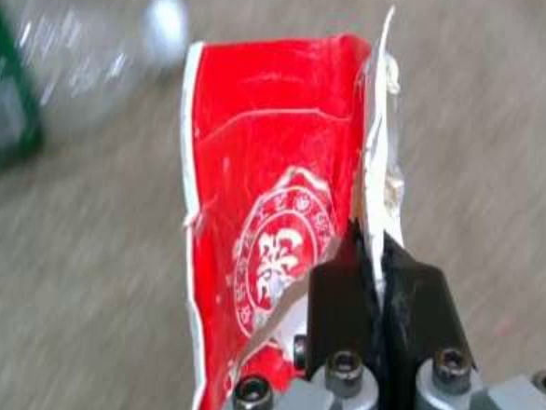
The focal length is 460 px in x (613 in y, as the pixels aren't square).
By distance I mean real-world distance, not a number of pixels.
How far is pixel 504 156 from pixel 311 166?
253 millimetres

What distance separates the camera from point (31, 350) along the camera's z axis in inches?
8.88

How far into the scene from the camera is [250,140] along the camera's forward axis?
0.166 m

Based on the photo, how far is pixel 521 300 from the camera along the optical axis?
11.36 inches

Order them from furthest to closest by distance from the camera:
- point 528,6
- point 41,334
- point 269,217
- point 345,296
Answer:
point 528,6
point 41,334
point 269,217
point 345,296

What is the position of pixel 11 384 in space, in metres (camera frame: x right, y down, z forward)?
(-0.120, 0.063, 0.218)

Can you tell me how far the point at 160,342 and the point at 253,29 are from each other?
19.4cm

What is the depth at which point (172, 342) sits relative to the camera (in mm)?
238

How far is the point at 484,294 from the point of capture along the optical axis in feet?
0.936

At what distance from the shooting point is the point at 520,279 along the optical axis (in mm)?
296

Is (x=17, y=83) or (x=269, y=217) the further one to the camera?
(x=17, y=83)

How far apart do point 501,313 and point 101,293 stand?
24.3 cm

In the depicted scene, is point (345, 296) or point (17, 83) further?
point (17, 83)

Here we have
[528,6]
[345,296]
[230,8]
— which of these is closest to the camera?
[345,296]

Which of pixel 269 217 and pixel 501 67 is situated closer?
pixel 269 217

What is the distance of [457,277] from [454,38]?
184 millimetres

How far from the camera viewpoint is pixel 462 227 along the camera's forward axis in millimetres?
306

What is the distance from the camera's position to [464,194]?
12.59 inches

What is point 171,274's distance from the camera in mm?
254

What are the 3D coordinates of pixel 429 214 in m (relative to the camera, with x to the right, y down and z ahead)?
(0.109, 0.005, 0.306)

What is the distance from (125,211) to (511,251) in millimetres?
256

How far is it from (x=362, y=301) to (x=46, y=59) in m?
0.209

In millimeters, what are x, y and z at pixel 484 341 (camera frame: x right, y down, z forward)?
(134, 65, 270)
